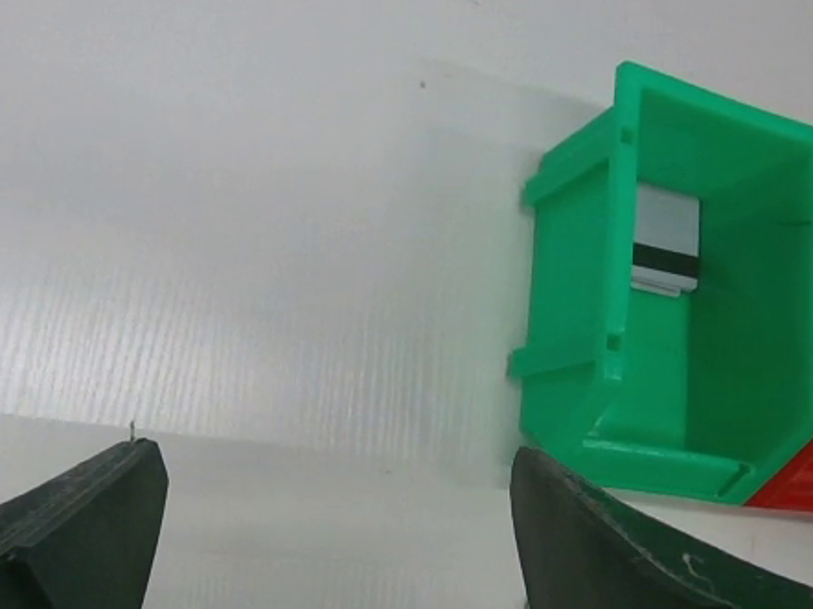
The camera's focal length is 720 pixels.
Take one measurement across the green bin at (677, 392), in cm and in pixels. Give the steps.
Physical span ≈ 18.4 cm
Edge pixels: (660, 491), (695, 86)
Span in the image = √((695 − 660)² + (491 − 86)²) = 407 px
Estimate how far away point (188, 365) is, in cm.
31.4
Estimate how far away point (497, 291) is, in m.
0.363
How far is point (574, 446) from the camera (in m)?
0.310
